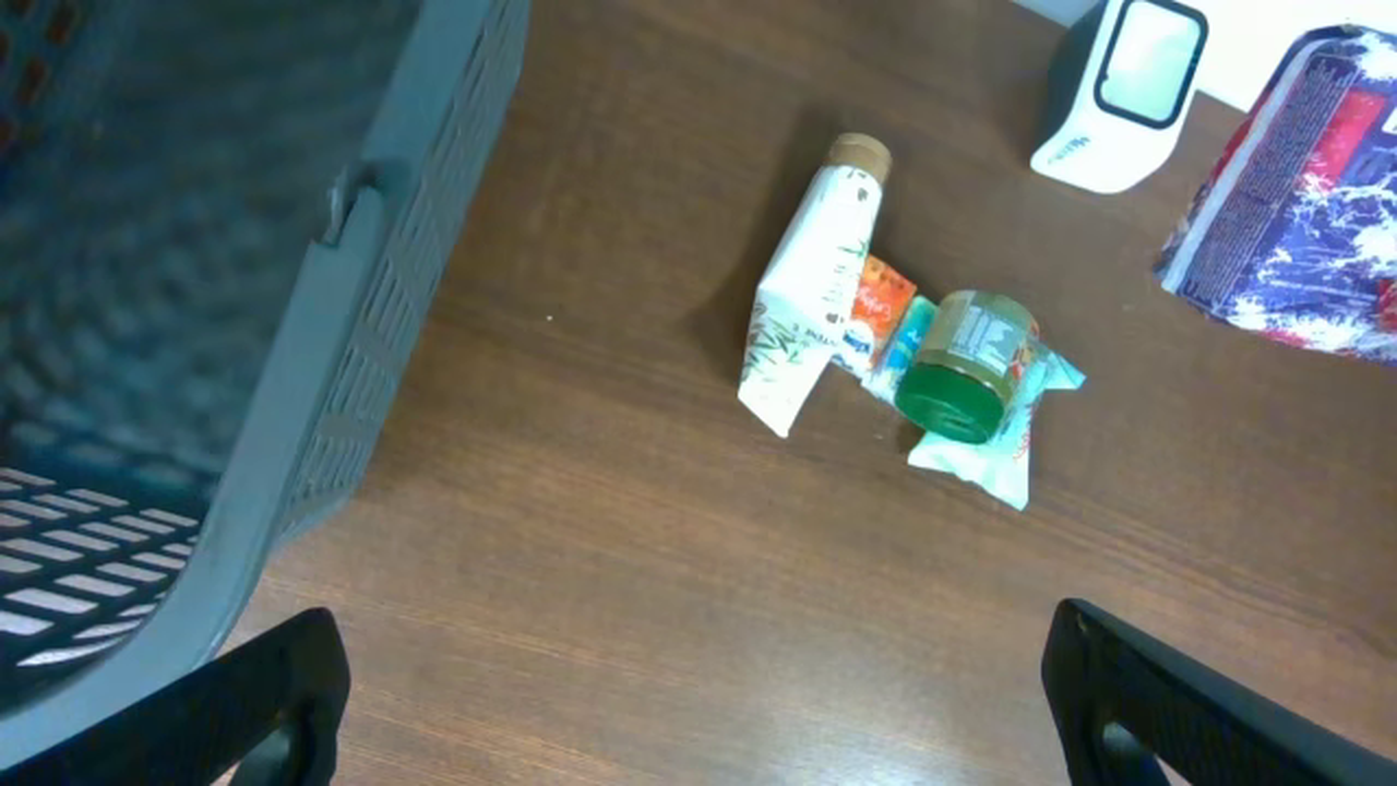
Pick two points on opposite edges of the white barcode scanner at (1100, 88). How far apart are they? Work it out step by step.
True size ≈ 10.0 cm
Opposite edges: (1050, 77), (1186, 108)
Size in pixels = √((1186 - 1050)² + (108 - 77)²) = 139 px
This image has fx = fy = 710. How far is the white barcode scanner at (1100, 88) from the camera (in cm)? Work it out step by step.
Depth = focal length · true size / size in pixels = 710 · 10.0 / 139 = 51.1 cm
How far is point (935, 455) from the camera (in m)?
0.49
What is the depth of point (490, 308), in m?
0.46
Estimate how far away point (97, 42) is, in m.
0.41
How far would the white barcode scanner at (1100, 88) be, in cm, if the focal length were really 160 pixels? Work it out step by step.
Depth = focal length · true size / size in pixels = 160 · 10.0 / 139 = 11.5 cm
